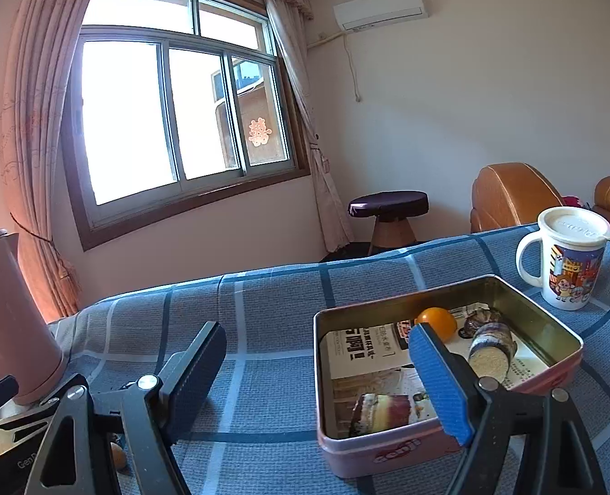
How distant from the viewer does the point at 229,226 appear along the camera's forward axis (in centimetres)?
157.7

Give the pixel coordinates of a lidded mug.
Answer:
(570, 260)

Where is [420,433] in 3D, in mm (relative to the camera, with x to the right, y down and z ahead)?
(62, 102, 118)

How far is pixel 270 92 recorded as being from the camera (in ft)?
6.680

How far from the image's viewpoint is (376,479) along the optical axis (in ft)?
0.415

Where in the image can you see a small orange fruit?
(437, 321)

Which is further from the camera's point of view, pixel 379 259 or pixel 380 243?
pixel 380 243

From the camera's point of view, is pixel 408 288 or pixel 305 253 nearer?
pixel 408 288

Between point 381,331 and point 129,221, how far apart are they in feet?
3.818

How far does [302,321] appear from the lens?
0.298m

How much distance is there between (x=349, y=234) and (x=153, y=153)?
70.92 inches

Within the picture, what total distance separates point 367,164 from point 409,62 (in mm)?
1039

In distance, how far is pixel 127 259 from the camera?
3.382 ft

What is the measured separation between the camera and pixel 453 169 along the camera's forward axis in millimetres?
2033

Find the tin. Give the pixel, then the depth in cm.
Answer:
(404, 449), 12.2 cm

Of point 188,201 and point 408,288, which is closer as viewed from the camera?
point 408,288

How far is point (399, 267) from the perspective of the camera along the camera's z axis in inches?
12.34

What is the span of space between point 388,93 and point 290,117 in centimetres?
87.5

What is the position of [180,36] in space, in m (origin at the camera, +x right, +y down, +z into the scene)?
(-0.757, -1.257, 1.178)

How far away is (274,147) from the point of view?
211.4cm
